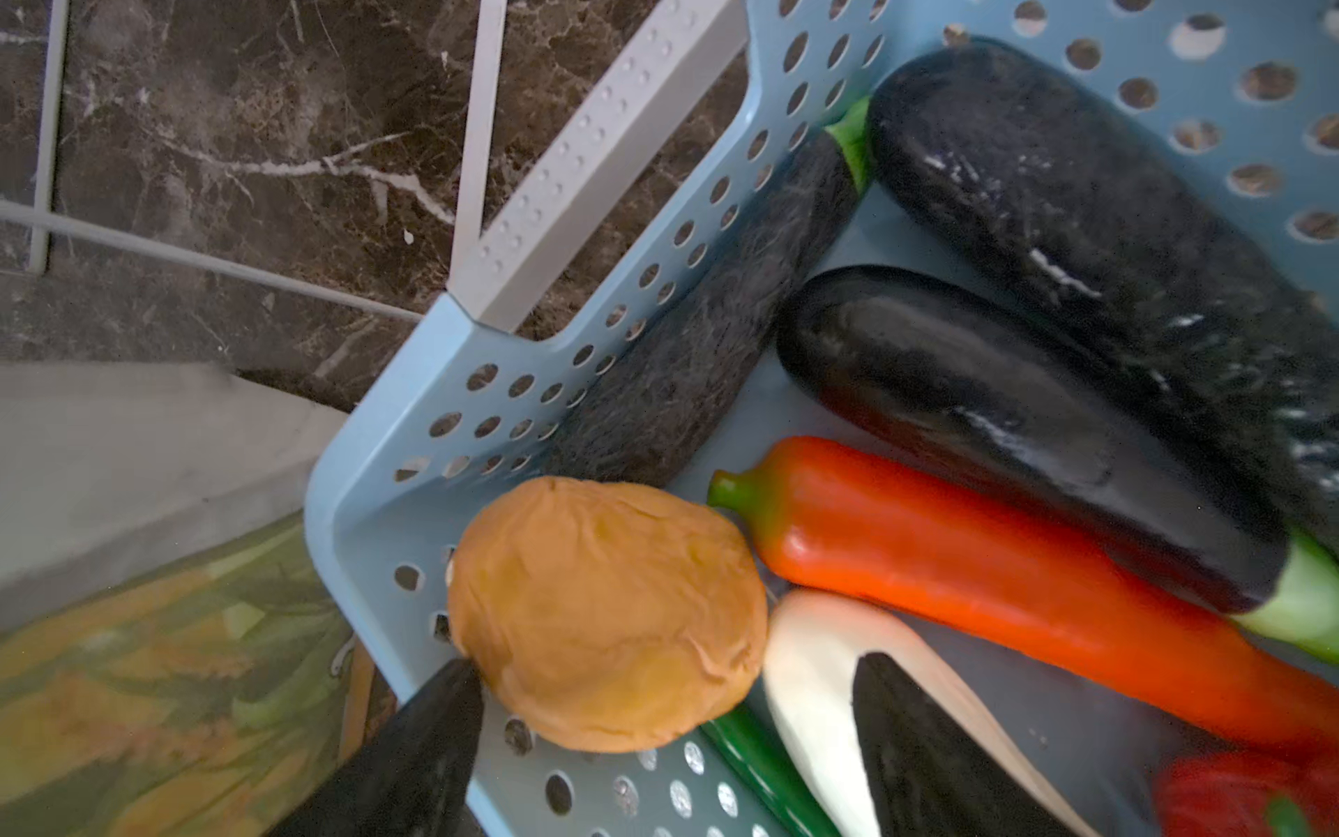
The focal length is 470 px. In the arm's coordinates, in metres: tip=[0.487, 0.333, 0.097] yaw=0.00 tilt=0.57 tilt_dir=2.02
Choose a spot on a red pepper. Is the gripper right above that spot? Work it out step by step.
Red pepper: pixel (1015, 566)
Spot straight below the gripper: (670, 670)
Gap right in the picture ~ 0.081 m
Gap up in the picture ~ 0.014 m
Picture right, in the arm's axes = (cos(yaw), sin(yaw)) = (cos(0.00), sin(0.00)) = (1.000, 0.000)
Picture up, in the arm's axes = (-sin(yaw), cos(yaw)) = (0.000, 1.000)
Move = gap right * picture right + gap up * picture up = 0.081 * (1.000, 0.000) + 0.014 * (0.000, 1.000) = (0.081, 0.014) m
New position = tip + move = (0.487, 0.333) + (0.081, 0.014) = (0.568, 0.347) m
Length of the move = sqrt(0.081**2 + 0.014**2) = 0.082 m
Lined up (within 0.02 m)? 0.082 >= 0.02, so no
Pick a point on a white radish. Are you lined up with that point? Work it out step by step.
White radish: pixel (804, 667)
Spot straight below the gripper: (670, 670)
Gap right in the picture ~ 0.027 m
Gap up in the picture ~ -0.008 m
Picture right, in the arm's axes = (cos(yaw), sin(yaw)) = (cos(0.00), sin(0.00)) = (1.000, 0.000)
Picture up, in the arm's axes = (-sin(yaw), cos(yaw)) = (0.000, 1.000)
Move = gap right * picture right + gap up * picture up = 0.027 * (1.000, 0.000) + (-0.008) * (0.000, 1.000) = (0.027, -0.008) m
New position = tip + move = (0.487, 0.333) + (0.027, -0.008) = (0.514, 0.325) m
Length of the move = sqrt(0.027**2 + (-0.008)**2) = 0.028 m
Lined up (within 0.02 m)? 0.028 >= 0.02, so no
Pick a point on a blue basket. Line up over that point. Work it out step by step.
Blue basket: pixel (377, 464)
Spot straight below the gripper: (670, 670)
Gap right in the picture ~ -0.065 m
Gap up in the picture ~ 0.041 m
Picture right, in the arm's axes = (cos(yaw), sin(yaw)) = (cos(0.00), sin(0.00)) = (1.000, 0.000)
Picture up, in the arm's axes = (-sin(yaw), cos(yaw)) = (0.000, 1.000)
Move = gap right * picture right + gap up * picture up = -0.065 * (1.000, 0.000) + 0.041 * (0.000, 1.000) = (-0.065, 0.041) m
New position = tip + move = (0.487, 0.333) + (-0.065, 0.041) = (0.422, 0.374) m
Length of the move = sqrt((-0.065)**2 + 0.041**2) = 0.077 m
Lined up before the move (within 0.02 m)? 0.077 >= 0.02, so no
